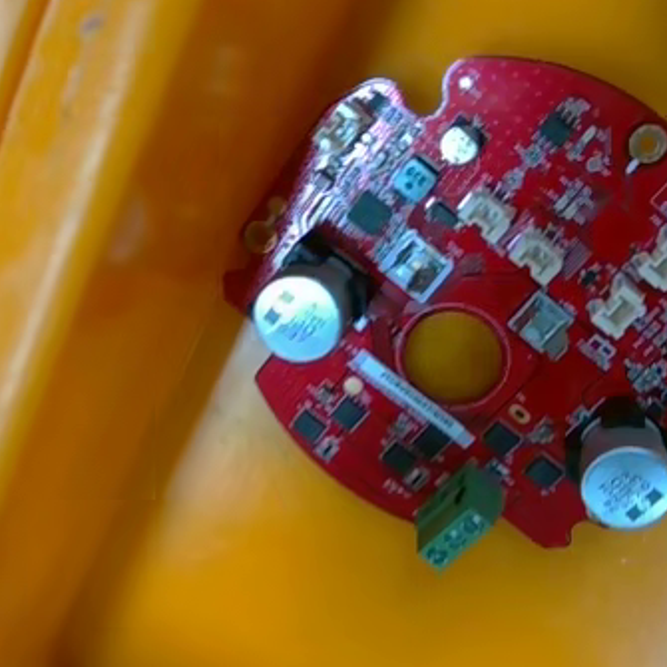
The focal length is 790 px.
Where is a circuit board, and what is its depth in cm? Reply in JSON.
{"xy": [592, 245], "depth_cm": 13.4}
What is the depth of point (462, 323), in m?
0.148
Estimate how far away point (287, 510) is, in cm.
16.8
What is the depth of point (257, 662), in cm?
17.9
